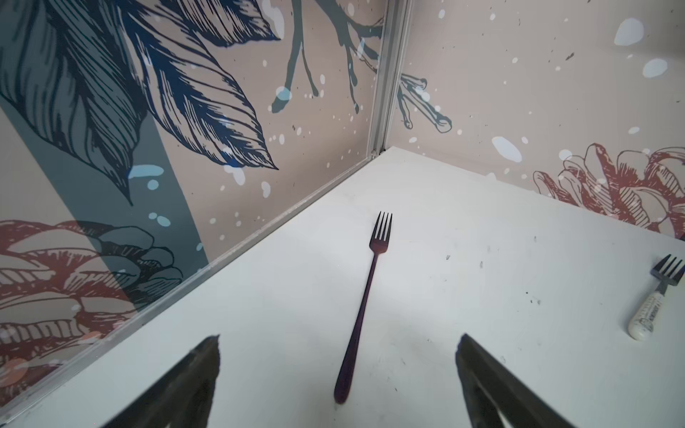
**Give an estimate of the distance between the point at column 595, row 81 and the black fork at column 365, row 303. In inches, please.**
Around 19.7 inches.

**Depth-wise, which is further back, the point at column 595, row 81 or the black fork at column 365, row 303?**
The farther one is the point at column 595, row 81.

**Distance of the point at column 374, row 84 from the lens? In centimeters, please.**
It's 53.3 centimeters away.

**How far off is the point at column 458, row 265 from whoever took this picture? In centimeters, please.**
The camera is 30.1 centimeters from the point at column 458, row 265.

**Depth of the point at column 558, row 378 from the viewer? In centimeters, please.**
Roughly 20.6 centimeters from the viewpoint.

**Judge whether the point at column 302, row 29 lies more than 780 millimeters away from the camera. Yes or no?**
no

